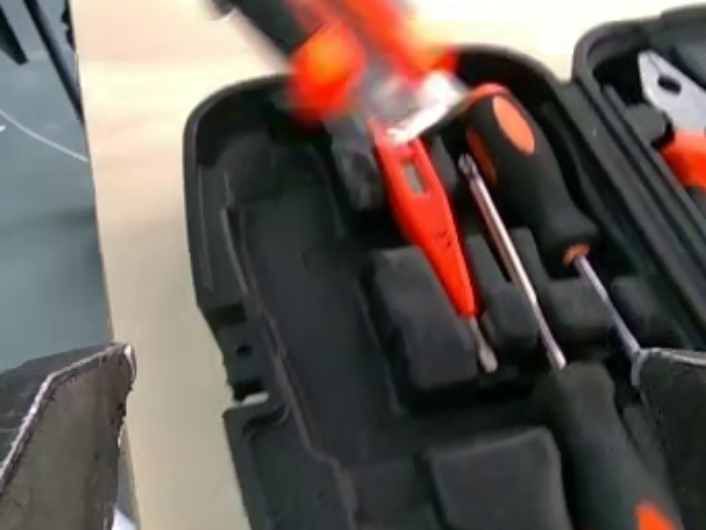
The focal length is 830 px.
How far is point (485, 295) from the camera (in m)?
0.25
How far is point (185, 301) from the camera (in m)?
0.28
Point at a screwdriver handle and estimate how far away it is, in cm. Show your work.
Location: (510, 150)
Opposite edges: (494, 191), (556, 156)
Apparent size = sqrt((556 - 494)^2 + (191 - 156)^2) = 71 px
True size: about 2.3 cm
Distance from the camera = focal length * true size / apparent size = 830 * 2.3 / 71 = 26.9 cm
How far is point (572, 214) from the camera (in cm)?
26.7
